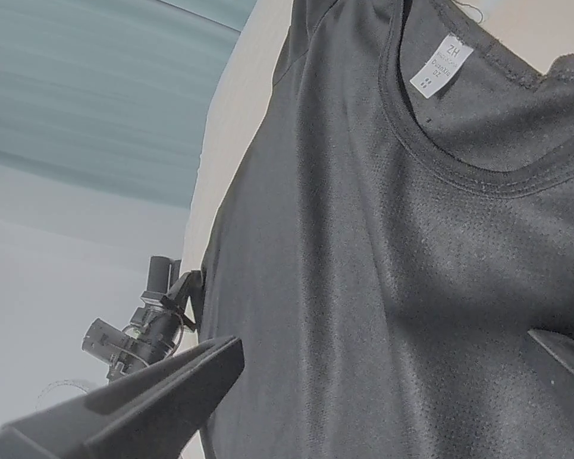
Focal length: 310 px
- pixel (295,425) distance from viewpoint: 20.9 cm.
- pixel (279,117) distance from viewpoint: 31.8 cm.
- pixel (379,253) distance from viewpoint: 14.2 cm.
